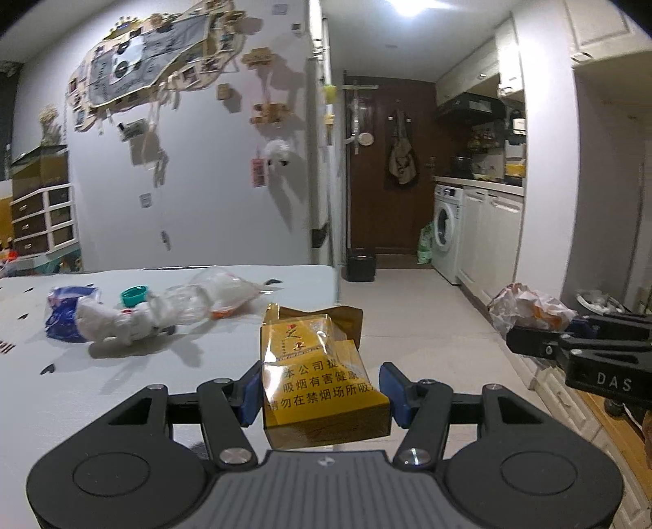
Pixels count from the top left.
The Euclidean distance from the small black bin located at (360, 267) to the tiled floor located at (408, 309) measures 0.64 m.
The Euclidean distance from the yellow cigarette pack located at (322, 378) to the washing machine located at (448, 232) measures 2.60 m.
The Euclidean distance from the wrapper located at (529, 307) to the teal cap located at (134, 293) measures 0.53 m.
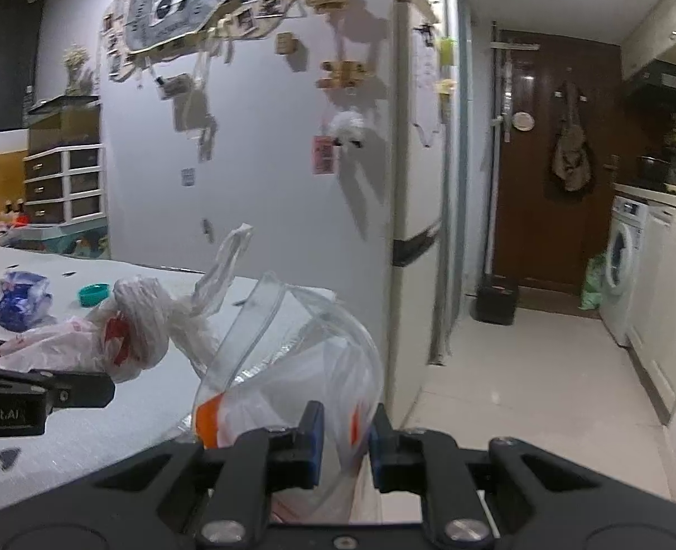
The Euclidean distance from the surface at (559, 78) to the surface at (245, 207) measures 2.55 m.
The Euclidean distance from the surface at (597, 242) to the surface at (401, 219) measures 2.30 m.
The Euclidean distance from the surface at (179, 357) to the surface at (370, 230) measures 0.77 m.
